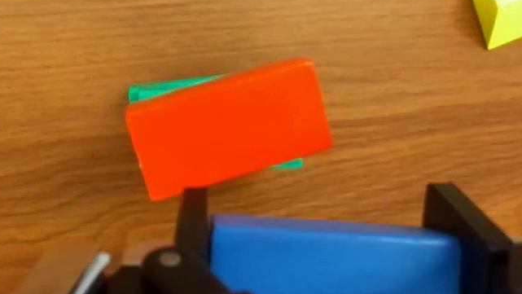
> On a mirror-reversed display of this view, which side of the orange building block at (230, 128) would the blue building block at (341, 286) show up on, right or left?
left
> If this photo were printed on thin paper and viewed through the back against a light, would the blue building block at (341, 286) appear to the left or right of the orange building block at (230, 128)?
left
